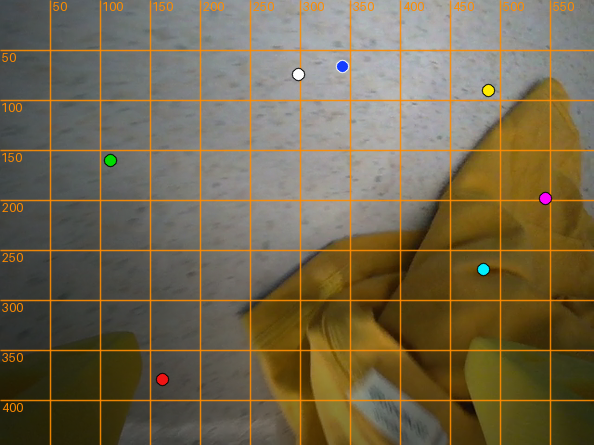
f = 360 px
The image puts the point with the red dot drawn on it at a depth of 6.7 inches.
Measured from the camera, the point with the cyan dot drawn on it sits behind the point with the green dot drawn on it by 1.4 inches.
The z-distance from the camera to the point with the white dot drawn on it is 7.8 inches.
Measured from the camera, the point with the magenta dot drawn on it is 10.9 inches away.
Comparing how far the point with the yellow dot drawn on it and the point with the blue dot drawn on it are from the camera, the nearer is the point with the blue dot drawn on it.
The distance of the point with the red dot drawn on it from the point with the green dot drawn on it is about 4.1 inches.
